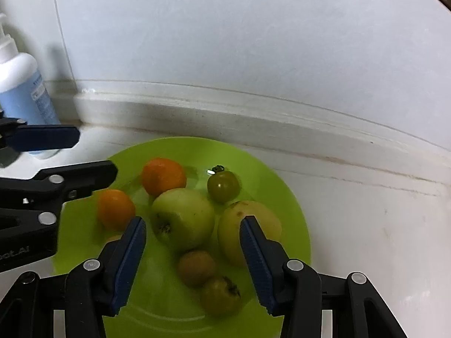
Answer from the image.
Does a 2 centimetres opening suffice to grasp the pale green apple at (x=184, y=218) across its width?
no
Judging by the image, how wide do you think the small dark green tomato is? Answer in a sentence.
The small dark green tomato is approximately 3.2 centimetres in width.
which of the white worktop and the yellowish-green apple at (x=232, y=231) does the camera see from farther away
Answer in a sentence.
From the camera's viewpoint, the farther of the white worktop and the yellowish-green apple at (x=232, y=231) is the white worktop.
